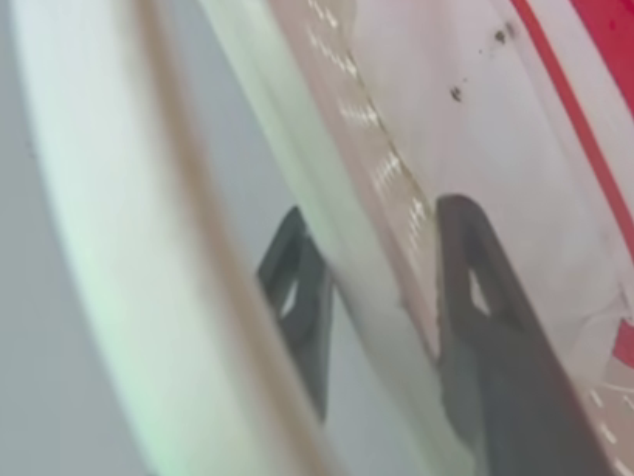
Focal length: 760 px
Who's closer to the camera, pixel <20, 177> or pixel <512, 51>? Use a full sentence.
Looking at pixel <20, 177> and pixel <512, 51>, the camera sits closer to pixel <512, 51>.
Who's closer to the camera, pixel <3, 208> or pixel <516, 123>? Use a full sentence.
Looking at pixel <3, 208> and pixel <516, 123>, the camera sits closer to pixel <516, 123>.
what's the real distance pixel <3, 208> to pixel <512, 51>
Report lengths in millimeters. Roughly is fine. Tell me briefly.
Straight-line distance, pixel <3, 208> to pixel <512, 51>: 180 millimeters.
Pixel <625, 45> closer than 130 millimeters to the lens?
No
What's the 3D distance pixel <20, 177> to pixel <516, 123>? Report lengths in millimeters. Roughly is fine. Use a full sentence.
distance from pixel <20, 177> to pixel <516, 123> is roughly 170 millimeters
